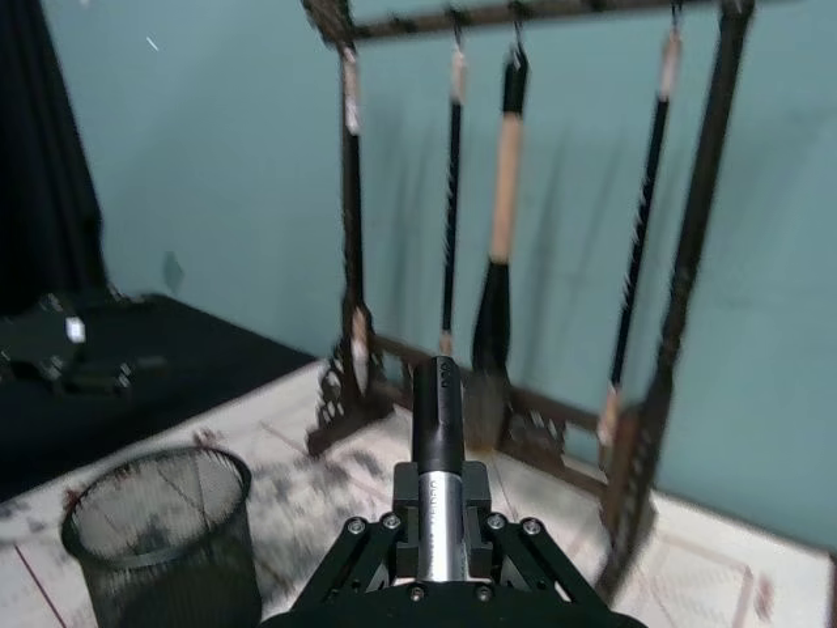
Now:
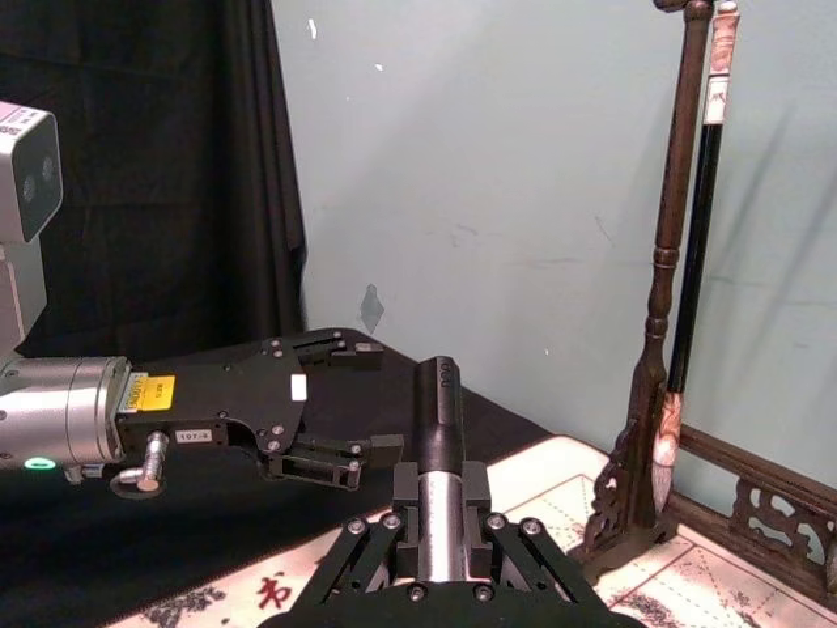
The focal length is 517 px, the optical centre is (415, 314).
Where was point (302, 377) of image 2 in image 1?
[77, 321]
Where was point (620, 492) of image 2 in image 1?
[340, 384]
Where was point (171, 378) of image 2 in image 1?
out of view
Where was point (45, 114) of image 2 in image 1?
out of view
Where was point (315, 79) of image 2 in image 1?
[91, 47]
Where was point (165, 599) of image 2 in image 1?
out of view
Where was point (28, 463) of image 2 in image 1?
out of view
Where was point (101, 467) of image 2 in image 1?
out of view
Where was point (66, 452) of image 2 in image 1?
out of view
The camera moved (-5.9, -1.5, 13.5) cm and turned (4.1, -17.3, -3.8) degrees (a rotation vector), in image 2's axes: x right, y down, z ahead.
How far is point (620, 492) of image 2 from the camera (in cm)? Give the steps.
In image 1: (340, 384)
Lens distortion: small
Without the rotation = (340, 384) rotated by (-4.1, 17.3, 3.8) degrees = (491, 422)
Disparity in x = 491 - 620 = -129 px
Pixels from centre = 491 - 415 = 76 px
Depth = (focal length * move right - pixels from centre * move ahead) / disparity = (517 * (-5.9) - 76 * 13.5) / (-129) = (-3050.3 - 1026) / (-129) = -4076.3 / (-129) = 31.6 cm
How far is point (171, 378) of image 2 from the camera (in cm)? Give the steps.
In image 1: out of view, so can't triangulate
Depth ≈ 28.3 cm
